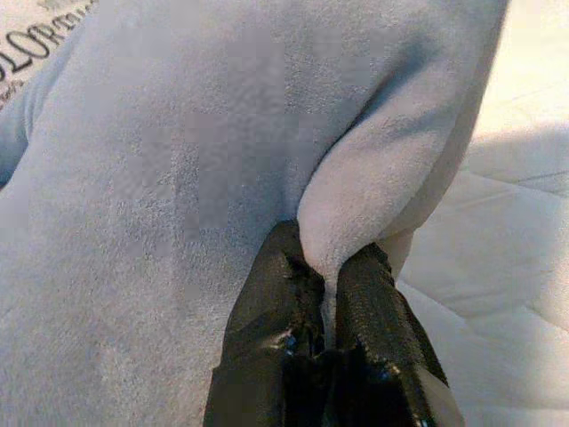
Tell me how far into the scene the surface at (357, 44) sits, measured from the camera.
8.8 cm

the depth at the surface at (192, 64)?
9.4 cm

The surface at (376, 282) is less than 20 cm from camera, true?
Yes

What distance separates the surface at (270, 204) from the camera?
9.3 cm

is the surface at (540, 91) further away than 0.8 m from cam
No

